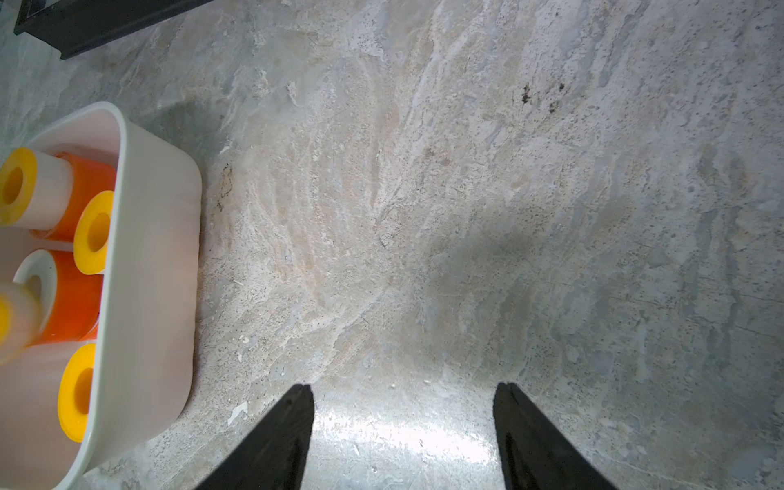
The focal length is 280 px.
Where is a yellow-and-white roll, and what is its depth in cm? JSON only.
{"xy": [91, 237], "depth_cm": 20.3}
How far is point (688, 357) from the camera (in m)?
0.124
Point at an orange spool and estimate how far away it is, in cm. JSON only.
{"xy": [94, 174], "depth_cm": 22.0}
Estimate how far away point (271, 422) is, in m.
0.076
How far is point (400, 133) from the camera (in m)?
0.188
